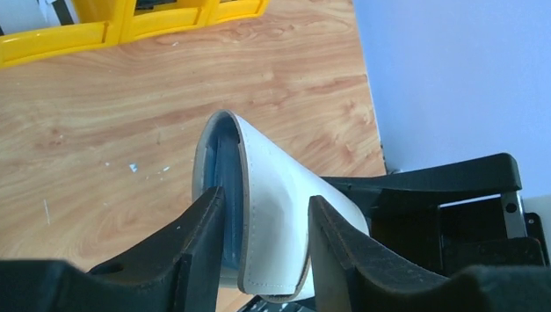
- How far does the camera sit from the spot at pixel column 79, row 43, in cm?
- Roughly 33.0cm.
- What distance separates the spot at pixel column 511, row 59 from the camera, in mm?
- Roughly 763mm.
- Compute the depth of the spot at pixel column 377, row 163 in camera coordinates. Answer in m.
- Roughly 0.873m.
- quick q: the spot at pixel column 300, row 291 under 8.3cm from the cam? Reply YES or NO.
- NO.
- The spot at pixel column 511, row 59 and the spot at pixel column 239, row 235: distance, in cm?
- Roughly 82.5cm.
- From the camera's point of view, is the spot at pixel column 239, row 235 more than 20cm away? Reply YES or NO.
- NO.
